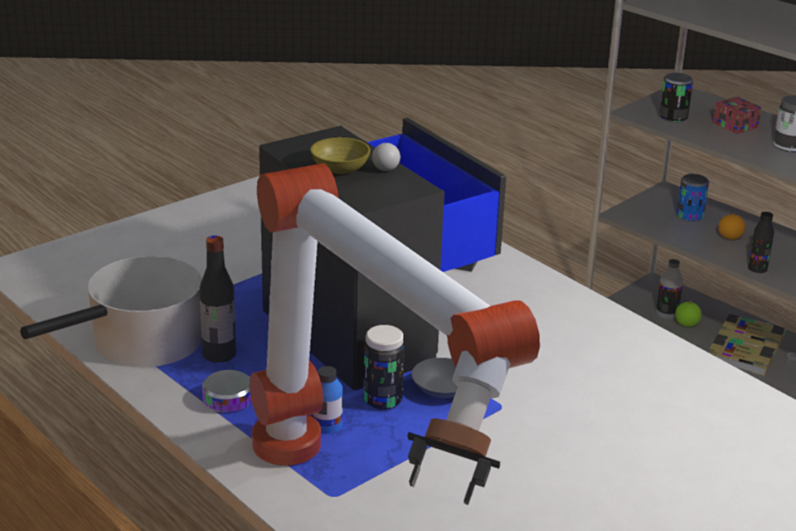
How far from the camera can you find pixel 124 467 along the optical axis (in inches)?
126.31

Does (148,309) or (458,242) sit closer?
(458,242)

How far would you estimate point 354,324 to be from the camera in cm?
233.0

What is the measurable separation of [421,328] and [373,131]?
8.516 feet

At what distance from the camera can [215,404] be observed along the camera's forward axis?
2315 millimetres

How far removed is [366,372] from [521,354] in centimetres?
58.2

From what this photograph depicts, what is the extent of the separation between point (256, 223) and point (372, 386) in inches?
28.40

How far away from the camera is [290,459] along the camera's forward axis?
2.192 metres

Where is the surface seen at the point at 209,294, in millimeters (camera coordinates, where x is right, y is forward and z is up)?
(-325, 2392, -49)

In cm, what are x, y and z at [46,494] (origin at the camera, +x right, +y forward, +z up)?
(-50.6, 200.1, -32.9)

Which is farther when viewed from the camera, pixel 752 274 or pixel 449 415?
pixel 752 274

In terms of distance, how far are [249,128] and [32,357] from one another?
1579 millimetres

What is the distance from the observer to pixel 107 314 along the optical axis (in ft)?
7.879

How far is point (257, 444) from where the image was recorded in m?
2.204

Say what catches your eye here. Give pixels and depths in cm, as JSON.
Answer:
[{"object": "bowl", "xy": [435, 377], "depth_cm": 242.6}, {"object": "pot", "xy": [138, 328], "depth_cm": 239.7}]

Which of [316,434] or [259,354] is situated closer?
[316,434]

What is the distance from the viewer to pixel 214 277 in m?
2.386

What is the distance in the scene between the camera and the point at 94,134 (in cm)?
485.3
